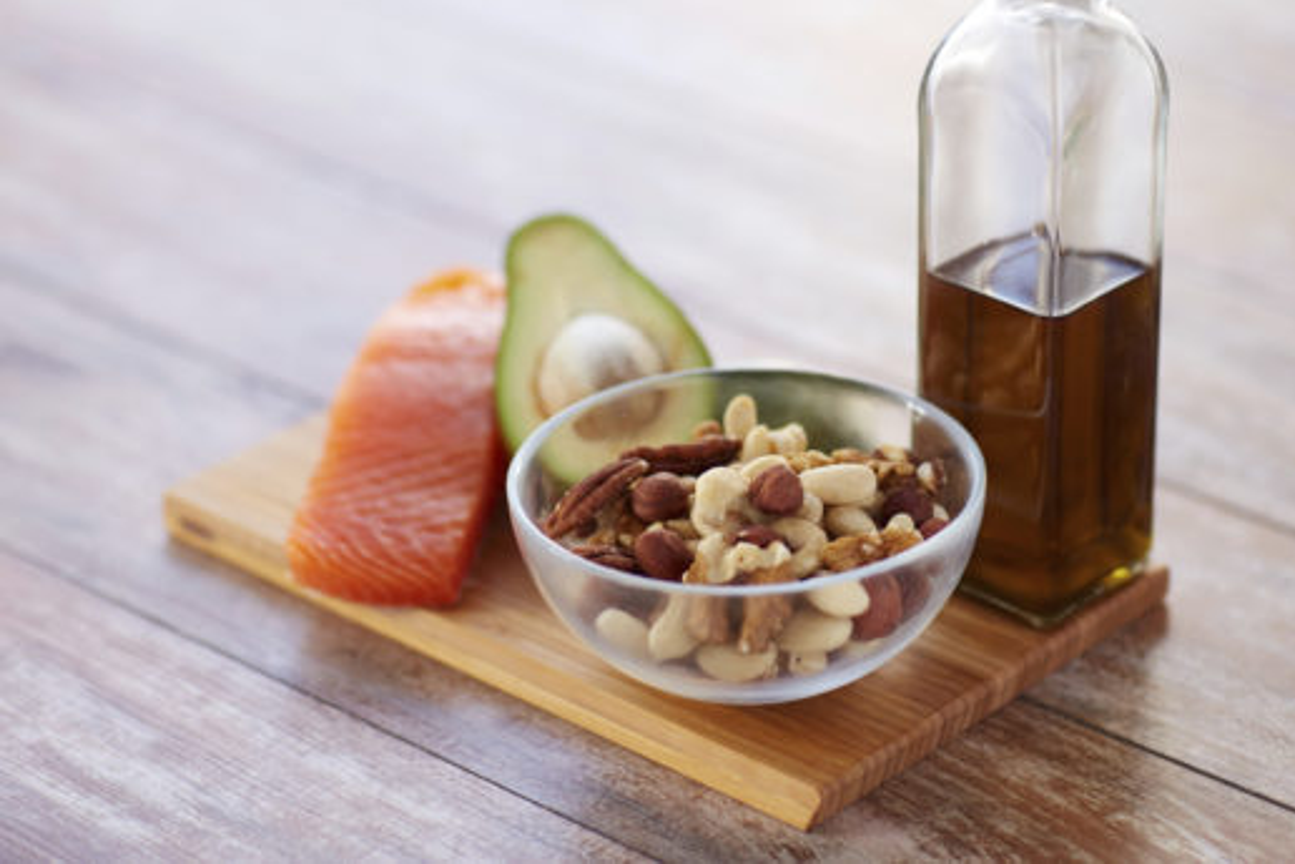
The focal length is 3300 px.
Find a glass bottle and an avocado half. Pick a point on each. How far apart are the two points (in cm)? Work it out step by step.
Glass bottle: at (1047, 212), depth ≈ 83.3 cm
Avocado half: at (588, 345), depth ≈ 89.1 cm
Offset in the image plane ≈ 12.4 cm
Depth offset = 89.1 - 83.3 = 5.8 cm
Straight-line distance = √(offset in the image plane² + depth offset²) = √(12.4² + 5.8²) = 13.7 cm
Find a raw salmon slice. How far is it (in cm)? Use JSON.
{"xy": [407, 453], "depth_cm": 89.6}
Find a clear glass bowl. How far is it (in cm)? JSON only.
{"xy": [648, 601], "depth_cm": 78.9}
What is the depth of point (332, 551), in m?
0.876
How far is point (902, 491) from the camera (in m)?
0.820
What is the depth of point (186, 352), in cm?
102.8
